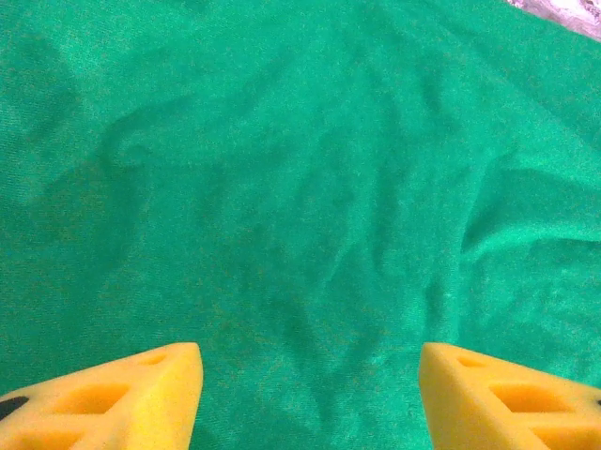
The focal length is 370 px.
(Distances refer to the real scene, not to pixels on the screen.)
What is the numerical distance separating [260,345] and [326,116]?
0.10 m

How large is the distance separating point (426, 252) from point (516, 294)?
0.171 ft

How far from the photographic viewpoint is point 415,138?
171 mm

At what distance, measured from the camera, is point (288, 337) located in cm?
13.6

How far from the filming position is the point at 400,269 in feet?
0.51

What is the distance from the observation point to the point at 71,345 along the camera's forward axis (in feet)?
0.37

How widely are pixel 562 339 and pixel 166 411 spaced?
18.6cm

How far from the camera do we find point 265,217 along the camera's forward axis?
0.14m

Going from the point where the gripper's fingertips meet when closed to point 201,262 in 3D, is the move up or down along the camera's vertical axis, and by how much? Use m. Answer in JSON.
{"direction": "up", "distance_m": 0.022}

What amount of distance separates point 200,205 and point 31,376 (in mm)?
73

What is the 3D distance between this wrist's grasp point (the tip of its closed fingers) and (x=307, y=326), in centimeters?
4.6

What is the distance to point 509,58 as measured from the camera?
20.0 centimetres

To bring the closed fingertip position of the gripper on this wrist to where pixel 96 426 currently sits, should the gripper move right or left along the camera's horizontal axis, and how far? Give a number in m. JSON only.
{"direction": "left", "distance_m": 0.034}

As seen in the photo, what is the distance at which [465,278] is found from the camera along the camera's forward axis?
0.17 m

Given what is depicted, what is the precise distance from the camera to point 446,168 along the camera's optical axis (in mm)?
174

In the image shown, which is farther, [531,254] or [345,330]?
[531,254]

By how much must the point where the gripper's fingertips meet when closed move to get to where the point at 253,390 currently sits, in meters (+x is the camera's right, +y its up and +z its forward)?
(-0.019, -0.023, 0.035)

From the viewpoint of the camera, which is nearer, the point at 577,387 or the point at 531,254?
the point at 577,387

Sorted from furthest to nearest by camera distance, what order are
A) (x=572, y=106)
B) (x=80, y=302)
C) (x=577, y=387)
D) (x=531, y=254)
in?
(x=572, y=106) → (x=531, y=254) → (x=80, y=302) → (x=577, y=387)

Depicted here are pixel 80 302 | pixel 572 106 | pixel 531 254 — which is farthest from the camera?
pixel 572 106

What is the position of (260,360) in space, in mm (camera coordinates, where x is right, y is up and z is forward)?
(-16, -48, 131)

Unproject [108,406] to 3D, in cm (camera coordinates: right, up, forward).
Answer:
(-3.9, -3.6, 7.3)

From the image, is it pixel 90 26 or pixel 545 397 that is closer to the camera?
pixel 545 397

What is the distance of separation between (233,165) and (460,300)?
114 millimetres

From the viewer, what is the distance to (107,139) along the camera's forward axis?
0.423 ft

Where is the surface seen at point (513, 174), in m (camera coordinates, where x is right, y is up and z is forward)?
(0.106, 0.026, 0.187)

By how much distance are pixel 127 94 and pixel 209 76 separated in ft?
0.10
